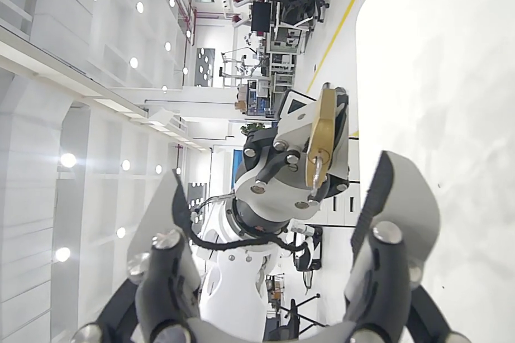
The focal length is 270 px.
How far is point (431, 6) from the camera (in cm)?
27.4
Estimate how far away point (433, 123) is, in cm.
27.7
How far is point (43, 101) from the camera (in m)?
2.800
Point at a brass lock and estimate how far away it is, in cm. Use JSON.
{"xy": [323, 131], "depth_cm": 13.8}
